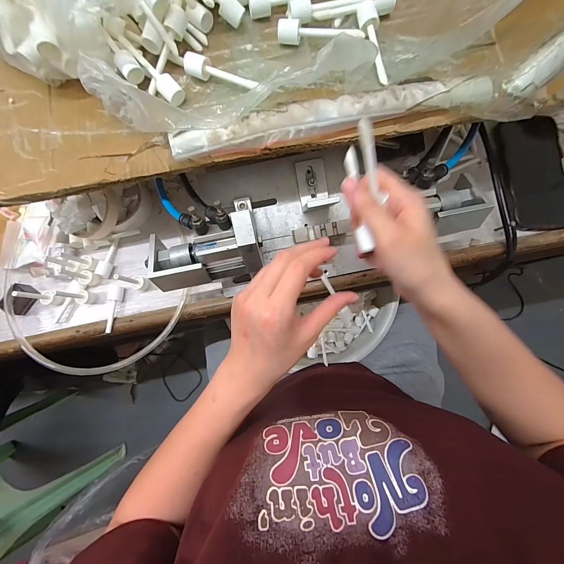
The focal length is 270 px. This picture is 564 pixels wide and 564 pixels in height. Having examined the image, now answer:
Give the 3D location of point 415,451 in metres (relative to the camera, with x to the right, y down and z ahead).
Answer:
(0.097, 0.122, 0.198)

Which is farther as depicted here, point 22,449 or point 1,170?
point 22,449

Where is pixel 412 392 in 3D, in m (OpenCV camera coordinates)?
(0.227, 0.191, 0.475)

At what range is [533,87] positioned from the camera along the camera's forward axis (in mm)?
246

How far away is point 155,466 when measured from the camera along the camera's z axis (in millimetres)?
262

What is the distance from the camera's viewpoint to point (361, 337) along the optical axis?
1.933ft

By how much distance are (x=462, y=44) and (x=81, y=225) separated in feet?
1.57

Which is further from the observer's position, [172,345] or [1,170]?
[172,345]

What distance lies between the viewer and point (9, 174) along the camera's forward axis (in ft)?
0.92

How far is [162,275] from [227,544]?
23.7 cm

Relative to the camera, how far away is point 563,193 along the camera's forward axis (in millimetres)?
391

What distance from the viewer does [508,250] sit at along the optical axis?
37.0 centimetres

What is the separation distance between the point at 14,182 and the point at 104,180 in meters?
0.10

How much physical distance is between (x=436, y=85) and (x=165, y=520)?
1.487 feet

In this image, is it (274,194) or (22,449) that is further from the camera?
(22,449)

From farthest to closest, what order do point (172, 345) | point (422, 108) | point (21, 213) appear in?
point (172, 345) > point (21, 213) > point (422, 108)

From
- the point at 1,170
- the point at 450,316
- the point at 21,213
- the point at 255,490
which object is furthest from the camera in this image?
the point at 21,213

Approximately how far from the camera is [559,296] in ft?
3.57

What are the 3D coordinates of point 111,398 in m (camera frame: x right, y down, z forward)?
(-0.654, 0.447, 1.052)

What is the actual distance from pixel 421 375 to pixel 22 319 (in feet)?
2.05

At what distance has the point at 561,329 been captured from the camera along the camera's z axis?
3.626ft

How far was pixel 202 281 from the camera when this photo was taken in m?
0.32

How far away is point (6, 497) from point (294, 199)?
1.00 meters
